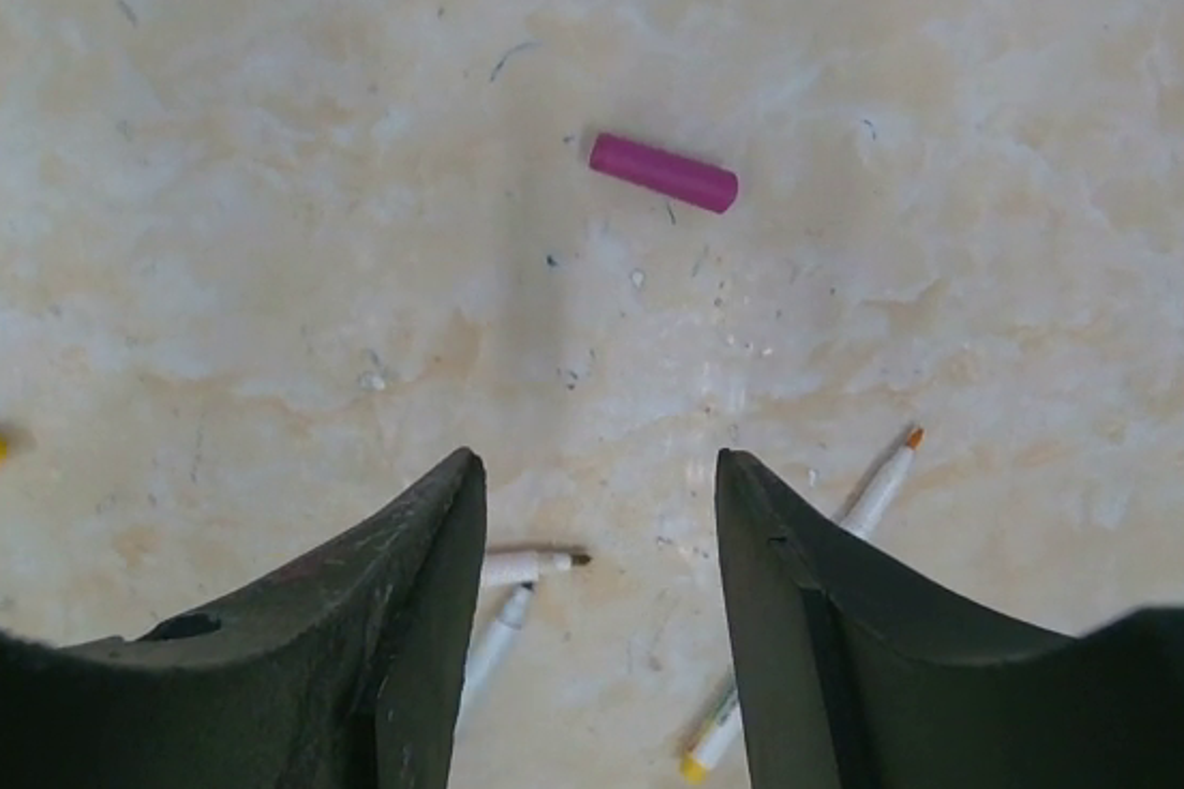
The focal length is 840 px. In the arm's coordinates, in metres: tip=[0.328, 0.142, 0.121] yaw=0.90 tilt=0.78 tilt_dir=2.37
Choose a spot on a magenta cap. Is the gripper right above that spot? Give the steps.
Magenta cap: at (702, 185)
Where the gripper would land: (572, 385)
Gap right in the image ≈ 0.036 m
Gap up in the image ≈ 0.059 m
Image right, in the arm's axes = (cos(yaw), sin(yaw)) = (cos(0.90), sin(0.90)) = (0.622, 0.783)
Image up, in the arm's axes = (-sin(yaw), cos(yaw)) = (-0.783, 0.622)
Move = gap right × image right + gap up × image up = 0.036 × (0.622, 0.783) + 0.059 × (-0.783, 0.622) = (-0.024, 0.065) m
Goal = tip + move = (0.328, 0.142) + (-0.024, 0.065) = (0.304, 0.207) m
Distance to move = √((-0.024)² + 0.065²) = 0.069 m
Lined up (within 0.02 m)? 0.069 ≥ 0.02, so no
